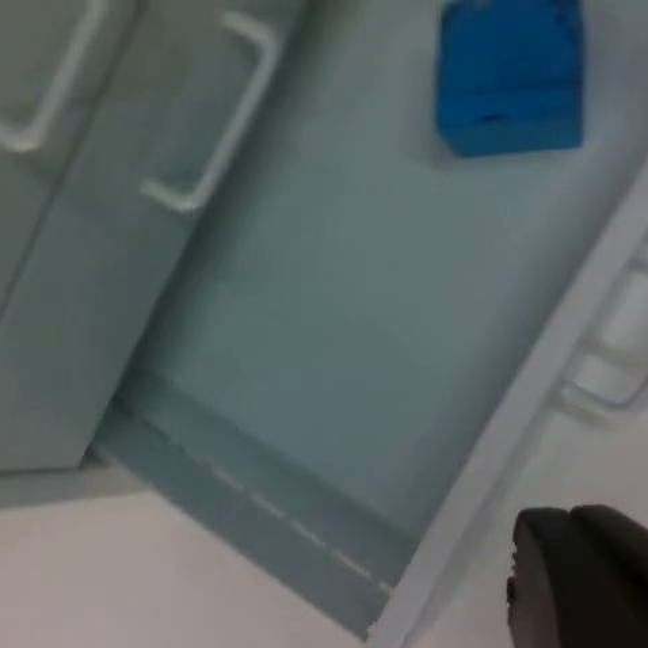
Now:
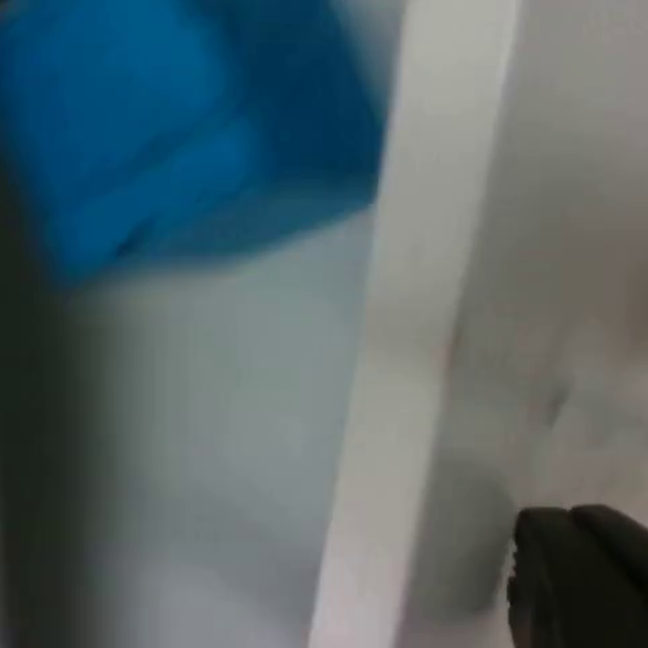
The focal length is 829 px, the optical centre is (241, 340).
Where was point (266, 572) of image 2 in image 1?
[317, 255]
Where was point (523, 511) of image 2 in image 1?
on the gripper
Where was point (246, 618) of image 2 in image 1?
[299, 277]
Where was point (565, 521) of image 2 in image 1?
on the gripper
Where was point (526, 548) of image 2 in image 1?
on the gripper
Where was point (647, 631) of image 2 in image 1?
on the gripper
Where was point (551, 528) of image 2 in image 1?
on the gripper
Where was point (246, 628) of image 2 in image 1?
[298, 282]
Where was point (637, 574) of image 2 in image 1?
on the gripper
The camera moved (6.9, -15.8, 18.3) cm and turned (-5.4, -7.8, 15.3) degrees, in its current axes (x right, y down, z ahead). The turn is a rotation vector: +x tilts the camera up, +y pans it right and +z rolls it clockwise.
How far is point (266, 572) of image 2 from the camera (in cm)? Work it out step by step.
Match in image 1: (317, 255)
Lens distortion: small
Without the rotation = (317, 255) rotated by (5.4, 7.8, -15.3) degrees = (397, 140)
Parallax in y = 140 - 572 = -432 px
Pixels from centre = 140 - 340 = -200 px
Depth = (focal length * move down - pixels from centre * move ahead) / parallax = (829 * (-15.8) - (-200) * 18.3) / (-432) = (-13098.2 - (-3660)) / (-432) = -9438.2 / (-432) = 21.8 cm
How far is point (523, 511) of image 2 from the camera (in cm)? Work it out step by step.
Match in image 1: it moves with the camera, so can't triangulate
Depth: about 11.7 cm
